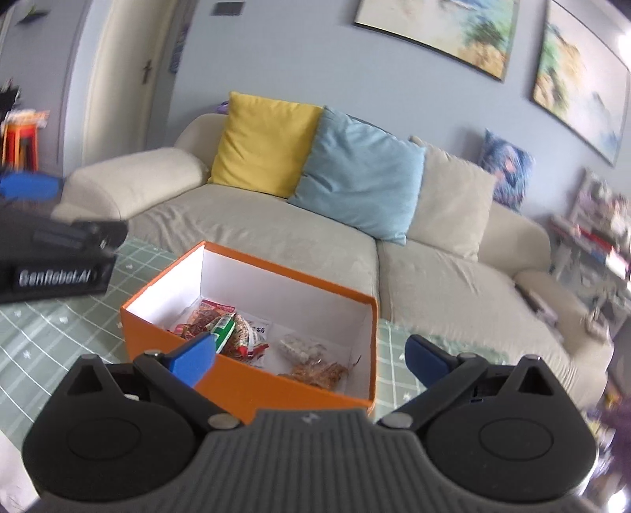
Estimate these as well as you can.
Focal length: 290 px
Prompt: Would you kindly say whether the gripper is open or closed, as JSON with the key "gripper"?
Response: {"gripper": "open"}

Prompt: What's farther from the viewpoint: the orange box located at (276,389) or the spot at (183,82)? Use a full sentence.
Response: Of the orange box located at (276,389) and the spot at (183,82), the one with the larger depth is the spot at (183,82).

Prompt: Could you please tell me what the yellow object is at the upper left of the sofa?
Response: A yellow cushion

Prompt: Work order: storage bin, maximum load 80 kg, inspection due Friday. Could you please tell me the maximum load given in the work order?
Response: 80 kg

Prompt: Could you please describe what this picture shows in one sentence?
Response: An open gripper faces an orange box with a white interior holding some small packets, set on a green checked surface in front of a beige sofa with colourful cushions and framed paintings on the wall above.

